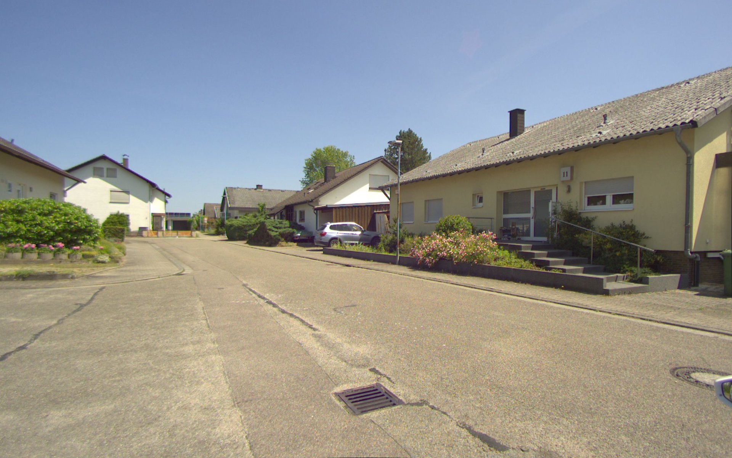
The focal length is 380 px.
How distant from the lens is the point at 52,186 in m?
22.0

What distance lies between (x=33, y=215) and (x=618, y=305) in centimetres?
1767

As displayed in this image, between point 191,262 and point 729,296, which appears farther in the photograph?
point 191,262

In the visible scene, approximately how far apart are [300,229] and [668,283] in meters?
23.1

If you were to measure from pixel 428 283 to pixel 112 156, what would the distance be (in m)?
49.1

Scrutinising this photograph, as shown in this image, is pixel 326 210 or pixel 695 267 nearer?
pixel 695 267

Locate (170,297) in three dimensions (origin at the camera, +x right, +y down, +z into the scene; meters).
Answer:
(-4.04, 1.29, 7.66)

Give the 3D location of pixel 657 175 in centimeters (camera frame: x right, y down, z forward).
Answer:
(819, -153, 1067)

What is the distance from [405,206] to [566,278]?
46.3ft

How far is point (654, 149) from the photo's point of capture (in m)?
10.7

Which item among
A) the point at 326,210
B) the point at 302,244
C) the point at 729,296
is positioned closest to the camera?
the point at 729,296

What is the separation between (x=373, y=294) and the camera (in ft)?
26.4

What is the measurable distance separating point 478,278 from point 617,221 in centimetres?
479

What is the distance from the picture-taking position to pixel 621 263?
1025cm

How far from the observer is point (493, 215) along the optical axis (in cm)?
1627

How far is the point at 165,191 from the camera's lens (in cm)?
5344

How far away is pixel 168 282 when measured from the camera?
30.8ft

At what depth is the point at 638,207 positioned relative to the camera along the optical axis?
11098 millimetres

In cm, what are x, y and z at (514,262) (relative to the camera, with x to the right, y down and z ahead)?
(425, 86, 1096)

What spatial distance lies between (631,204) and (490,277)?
481cm

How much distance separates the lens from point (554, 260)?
10.6 meters

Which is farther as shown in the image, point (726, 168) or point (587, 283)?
point (726, 168)

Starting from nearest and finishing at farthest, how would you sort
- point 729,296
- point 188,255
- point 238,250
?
point 729,296 → point 188,255 → point 238,250
